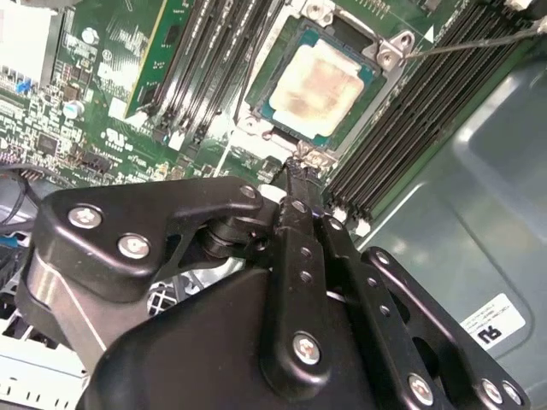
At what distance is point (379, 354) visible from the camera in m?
0.072

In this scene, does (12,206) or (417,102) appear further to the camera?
(12,206)

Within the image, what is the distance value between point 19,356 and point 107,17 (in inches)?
8.25

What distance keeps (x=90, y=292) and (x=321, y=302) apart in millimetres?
48

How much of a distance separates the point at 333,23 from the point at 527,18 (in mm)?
94

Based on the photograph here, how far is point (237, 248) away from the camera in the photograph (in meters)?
0.110

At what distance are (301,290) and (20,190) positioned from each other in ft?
0.781

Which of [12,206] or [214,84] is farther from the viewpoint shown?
[12,206]

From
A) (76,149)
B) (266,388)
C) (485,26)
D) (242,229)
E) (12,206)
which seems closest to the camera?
(266,388)

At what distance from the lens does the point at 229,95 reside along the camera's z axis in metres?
0.196

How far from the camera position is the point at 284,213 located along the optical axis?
112mm

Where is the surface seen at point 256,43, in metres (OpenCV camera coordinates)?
(-0.008, -0.086, 0.181)

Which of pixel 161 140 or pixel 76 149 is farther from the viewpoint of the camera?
pixel 76 149

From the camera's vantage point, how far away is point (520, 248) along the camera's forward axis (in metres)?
0.146

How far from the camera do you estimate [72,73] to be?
19.0 centimetres

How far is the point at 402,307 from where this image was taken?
0.105 meters

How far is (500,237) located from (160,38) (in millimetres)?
183

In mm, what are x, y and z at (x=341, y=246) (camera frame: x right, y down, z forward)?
(23, 14, 113)

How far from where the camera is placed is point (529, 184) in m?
0.157

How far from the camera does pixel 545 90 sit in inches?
6.75

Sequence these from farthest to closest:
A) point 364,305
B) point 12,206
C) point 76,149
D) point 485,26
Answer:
1. point 12,206
2. point 76,149
3. point 485,26
4. point 364,305

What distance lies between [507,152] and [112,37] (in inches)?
8.60

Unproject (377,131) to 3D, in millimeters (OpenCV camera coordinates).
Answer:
(64, -44, 207)
